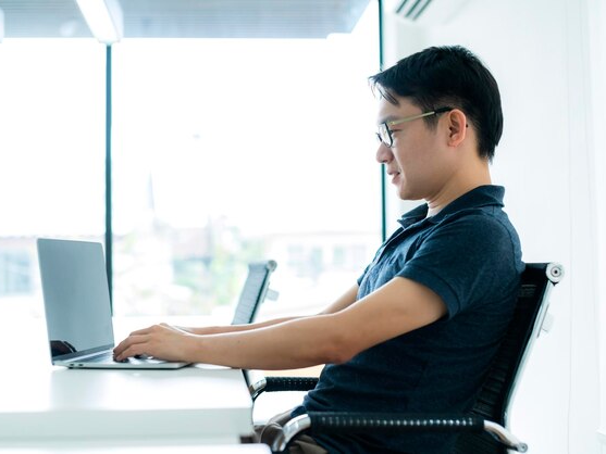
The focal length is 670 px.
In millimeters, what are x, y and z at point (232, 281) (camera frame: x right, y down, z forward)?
(-430, 334, 4087)

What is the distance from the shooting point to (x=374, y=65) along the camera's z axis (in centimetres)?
408

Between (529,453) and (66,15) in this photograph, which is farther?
(66,15)

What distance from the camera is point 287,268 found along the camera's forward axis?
4.05m

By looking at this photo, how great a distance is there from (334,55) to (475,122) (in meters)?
2.85

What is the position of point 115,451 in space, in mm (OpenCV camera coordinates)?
(-244, 293, 875)

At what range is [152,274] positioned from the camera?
13.3 feet

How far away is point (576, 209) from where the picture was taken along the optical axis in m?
2.27

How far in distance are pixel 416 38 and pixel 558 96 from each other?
1539 mm

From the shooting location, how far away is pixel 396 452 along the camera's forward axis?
125cm

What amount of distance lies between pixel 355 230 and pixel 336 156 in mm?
474

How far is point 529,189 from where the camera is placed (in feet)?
8.61

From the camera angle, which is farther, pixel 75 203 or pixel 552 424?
pixel 75 203

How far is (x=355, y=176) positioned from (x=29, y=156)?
193 centimetres

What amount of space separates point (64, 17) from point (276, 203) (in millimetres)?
1653

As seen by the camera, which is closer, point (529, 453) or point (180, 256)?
point (529, 453)

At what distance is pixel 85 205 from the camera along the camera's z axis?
12.9ft

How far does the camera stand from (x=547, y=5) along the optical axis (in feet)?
8.07

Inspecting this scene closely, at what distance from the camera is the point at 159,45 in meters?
4.11

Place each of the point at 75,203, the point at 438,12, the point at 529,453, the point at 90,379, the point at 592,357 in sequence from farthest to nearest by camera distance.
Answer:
the point at 75,203 > the point at 438,12 > the point at 529,453 > the point at 592,357 > the point at 90,379

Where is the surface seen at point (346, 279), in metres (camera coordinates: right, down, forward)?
(0.27, 0.33, 4.20)

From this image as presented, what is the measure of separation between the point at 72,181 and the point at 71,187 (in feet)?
0.11

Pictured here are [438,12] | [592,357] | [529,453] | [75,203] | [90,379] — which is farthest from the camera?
[75,203]
